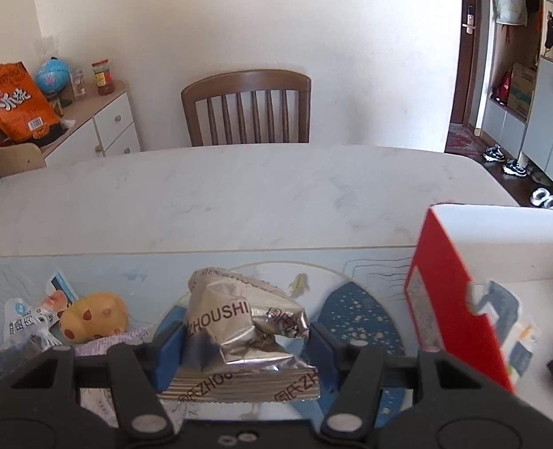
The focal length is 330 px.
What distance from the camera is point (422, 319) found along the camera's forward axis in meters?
0.283

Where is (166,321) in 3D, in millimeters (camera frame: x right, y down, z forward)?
(-110, 97, 313)

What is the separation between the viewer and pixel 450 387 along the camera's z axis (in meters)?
0.071

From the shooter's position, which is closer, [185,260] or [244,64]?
[185,260]

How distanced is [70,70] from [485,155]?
2.719m

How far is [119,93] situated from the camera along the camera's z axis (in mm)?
1039

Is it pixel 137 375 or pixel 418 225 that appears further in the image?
pixel 418 225

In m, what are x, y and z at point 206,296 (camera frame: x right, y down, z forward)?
(-0.030, 0.031, 0.138)

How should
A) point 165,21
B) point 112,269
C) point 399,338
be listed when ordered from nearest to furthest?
1. point 399,338
2. point 112,269
3. point 165,21

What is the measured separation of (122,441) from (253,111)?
47.44 inches

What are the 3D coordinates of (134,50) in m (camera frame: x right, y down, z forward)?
(-0.504, -0.659, 1.029)

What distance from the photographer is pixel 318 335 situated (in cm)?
11.8

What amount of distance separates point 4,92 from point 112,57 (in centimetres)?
59.0

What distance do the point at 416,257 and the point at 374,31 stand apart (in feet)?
3.384

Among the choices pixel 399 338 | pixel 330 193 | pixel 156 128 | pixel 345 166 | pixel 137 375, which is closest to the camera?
pixel 137 375

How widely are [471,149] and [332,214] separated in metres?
2.508

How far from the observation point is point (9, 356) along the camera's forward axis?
139mm

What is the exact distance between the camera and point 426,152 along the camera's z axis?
602 millimetres

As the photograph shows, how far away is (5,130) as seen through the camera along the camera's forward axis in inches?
24.48

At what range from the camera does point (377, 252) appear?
0.388 metres

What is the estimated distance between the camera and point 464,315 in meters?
0.206

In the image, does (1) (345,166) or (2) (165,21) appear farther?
(2) (165,21)

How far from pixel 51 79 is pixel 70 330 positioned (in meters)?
1.110
